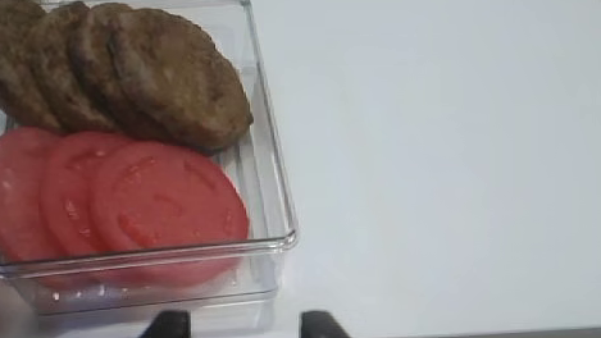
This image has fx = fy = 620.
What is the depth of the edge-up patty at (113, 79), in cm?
35.2
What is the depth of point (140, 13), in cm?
34.7
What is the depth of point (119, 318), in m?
0.300
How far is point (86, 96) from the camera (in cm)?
32.2
